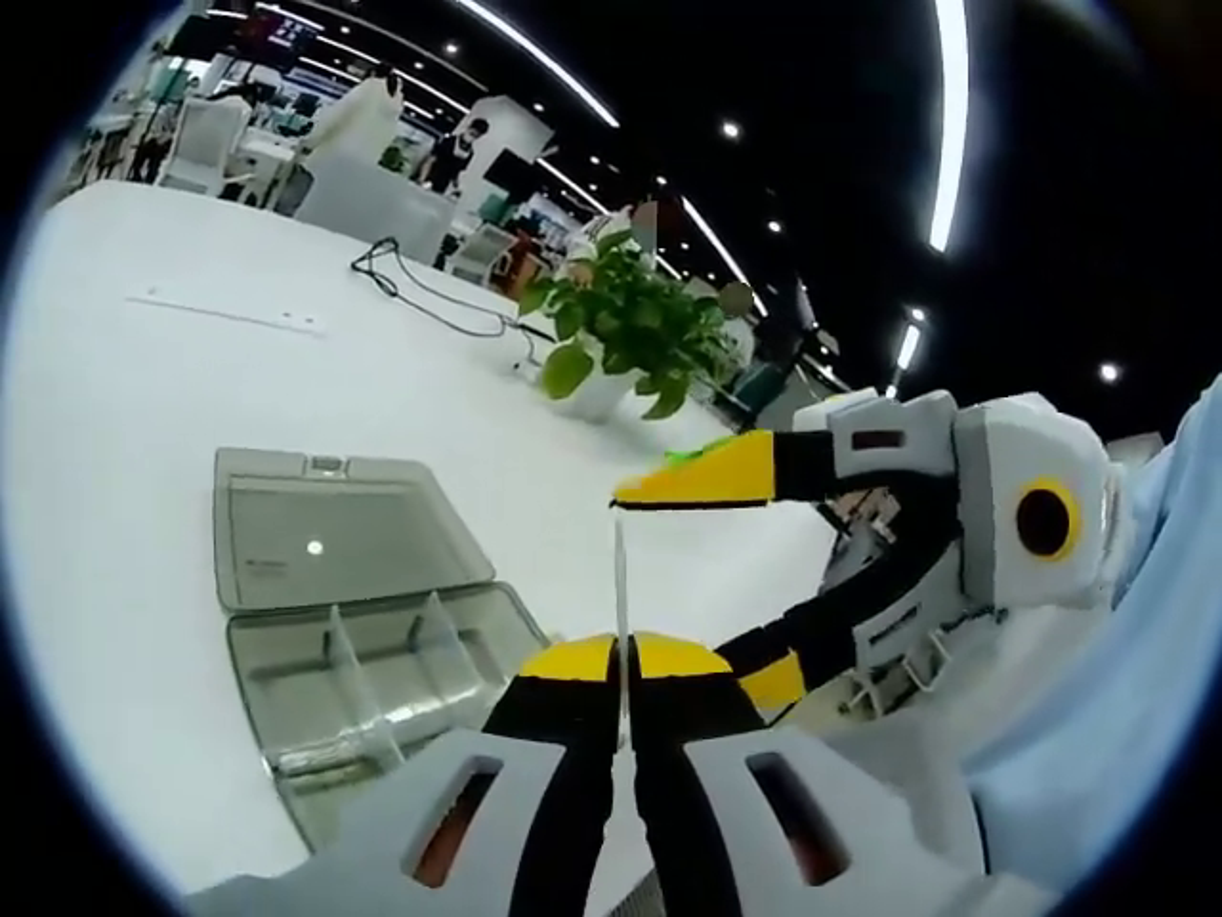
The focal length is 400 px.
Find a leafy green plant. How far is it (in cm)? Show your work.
Location: (631, 319)
Edges: (542, 386), (688, 295)
Apparent span = √((688 − 542)² + (386 − 295)²) = 172 px
True span ≈ 27.4 cm
Distance = focal length × true span ÷ apparent span = 400 × 27.4 ÷ 172 = 63.7 cm
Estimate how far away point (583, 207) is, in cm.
495.8
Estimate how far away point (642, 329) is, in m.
0.591
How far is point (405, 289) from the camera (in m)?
0.674
